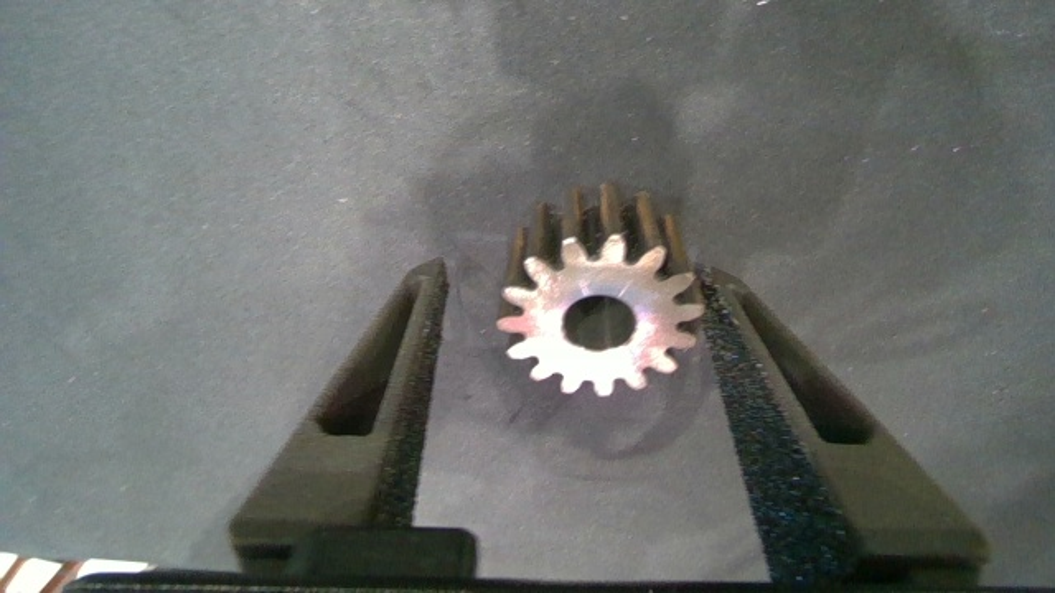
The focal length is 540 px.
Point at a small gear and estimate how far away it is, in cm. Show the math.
Position in the image: (605, 277)
Edges: (518, 306), (685, 322)
Apparent span = sqrt((685 - 518)^2 + (322 - 306)^2) = 168 px
Actual span ≈ 3.4 cm
Depth = focal length * actual span / apparent span = 540 * 3.4 / 168 = 10.9 cm
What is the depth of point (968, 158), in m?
0.111
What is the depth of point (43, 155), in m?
0.122
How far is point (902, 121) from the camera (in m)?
0.107
